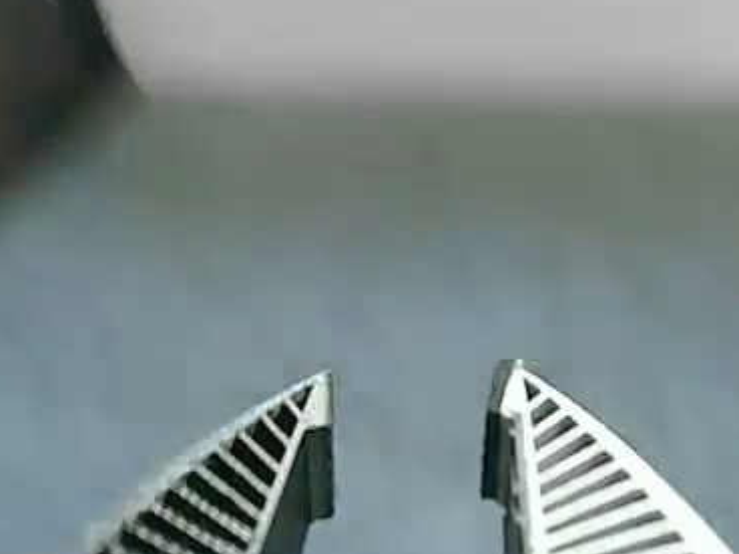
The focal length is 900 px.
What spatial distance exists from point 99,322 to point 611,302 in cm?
24.7

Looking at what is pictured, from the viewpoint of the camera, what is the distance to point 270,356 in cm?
40.6

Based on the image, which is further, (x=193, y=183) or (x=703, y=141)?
(x=193, y=183)

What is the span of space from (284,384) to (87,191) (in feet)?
0.722

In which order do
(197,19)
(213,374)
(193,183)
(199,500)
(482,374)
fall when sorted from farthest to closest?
(197,19)
(193,183)
(213,374)
(482,374)
(199,500)

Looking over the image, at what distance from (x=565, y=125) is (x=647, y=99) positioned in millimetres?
45

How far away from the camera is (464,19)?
1.714 ft

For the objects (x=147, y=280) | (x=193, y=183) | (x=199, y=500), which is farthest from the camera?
(x=193, y=183)

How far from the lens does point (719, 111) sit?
454 millimetres

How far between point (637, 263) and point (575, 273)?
0.088 feet

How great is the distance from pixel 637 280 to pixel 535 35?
0.190 metres

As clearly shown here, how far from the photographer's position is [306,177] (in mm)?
496

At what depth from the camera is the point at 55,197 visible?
54.3 cm

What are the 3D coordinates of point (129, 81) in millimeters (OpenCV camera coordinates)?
(-166, -136, 627)

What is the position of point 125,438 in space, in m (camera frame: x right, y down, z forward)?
(-0.105, 0.070, 0.393)

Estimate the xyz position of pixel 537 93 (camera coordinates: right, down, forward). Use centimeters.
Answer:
(9.3, -10.2, 50.2)

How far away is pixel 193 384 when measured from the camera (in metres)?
0.405

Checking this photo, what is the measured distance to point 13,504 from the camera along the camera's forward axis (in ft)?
1.256

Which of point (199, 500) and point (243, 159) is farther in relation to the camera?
point (243, 159)

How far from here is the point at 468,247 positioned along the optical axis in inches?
16.82

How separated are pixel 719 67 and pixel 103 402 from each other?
36.2cm

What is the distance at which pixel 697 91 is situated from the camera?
0.469 meters

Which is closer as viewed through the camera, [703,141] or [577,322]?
[577,322]
